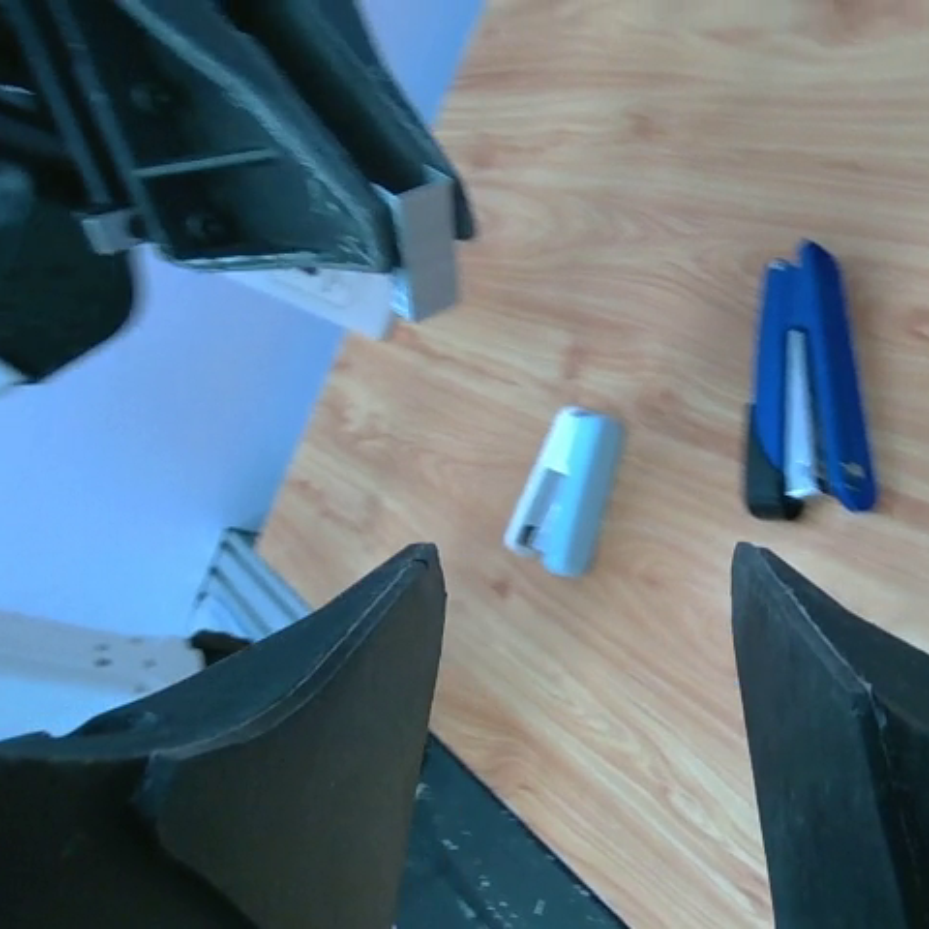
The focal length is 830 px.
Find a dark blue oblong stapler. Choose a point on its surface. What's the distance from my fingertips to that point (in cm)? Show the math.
Where the fingertips would meet: at (552, 560), depth ≈ 14.9 cm
Dark blue oblong stapler: at (808, 420), depth ≈ 43.2 cm
Ahead = object depth - fingertip depth = 43.2 - 14.9 = 28.3 cm
Right of the fingertips ≈ 12.2 cm
Down from the fingertips ≈ -3.8 cm
Total distance = sqrt(ahead^2 + right^2 + down^2) = sqrt(28.3^2 + 12.2^2 + (-3.8)^2) = 31.1 cm
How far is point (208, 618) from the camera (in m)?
0.846
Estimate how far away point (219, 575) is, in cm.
85.4
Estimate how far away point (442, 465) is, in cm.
66.2
